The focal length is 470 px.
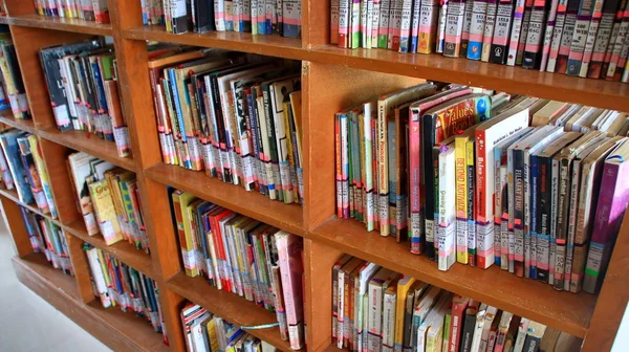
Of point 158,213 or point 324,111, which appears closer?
point 324,111

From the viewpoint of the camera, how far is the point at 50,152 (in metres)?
1.79

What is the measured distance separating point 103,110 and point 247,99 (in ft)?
2.24

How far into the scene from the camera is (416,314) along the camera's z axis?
3.58ft

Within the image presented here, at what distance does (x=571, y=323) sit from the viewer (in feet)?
2.67

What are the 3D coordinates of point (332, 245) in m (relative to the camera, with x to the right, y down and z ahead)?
(0.04, 0.16, 1.08)

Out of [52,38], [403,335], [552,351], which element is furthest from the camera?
[52,38]

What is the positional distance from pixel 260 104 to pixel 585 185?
72cm

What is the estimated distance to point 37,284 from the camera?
2311 mm

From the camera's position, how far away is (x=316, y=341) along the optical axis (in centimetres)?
126

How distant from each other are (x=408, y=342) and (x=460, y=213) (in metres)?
0.39

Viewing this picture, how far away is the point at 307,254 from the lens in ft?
3.71

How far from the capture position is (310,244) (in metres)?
1.12

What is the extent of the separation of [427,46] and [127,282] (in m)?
1.58

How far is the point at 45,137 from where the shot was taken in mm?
1724

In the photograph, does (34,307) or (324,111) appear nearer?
(324,111)

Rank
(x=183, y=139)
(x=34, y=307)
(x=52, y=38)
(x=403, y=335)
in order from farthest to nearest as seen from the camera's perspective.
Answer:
(x=34, y=307) > (x=52, y=38) > (x=183, y=139) > (x=403, y=335)

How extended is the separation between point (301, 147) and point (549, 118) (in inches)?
21.9

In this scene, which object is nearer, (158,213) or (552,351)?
(552,351)

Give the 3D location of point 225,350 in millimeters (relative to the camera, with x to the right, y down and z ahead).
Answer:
(-291, 573, 1556)

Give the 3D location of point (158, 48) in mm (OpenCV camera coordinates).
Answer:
(-481, -393, 1464)

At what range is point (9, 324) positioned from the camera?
2.17 m

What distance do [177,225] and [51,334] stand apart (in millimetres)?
1059
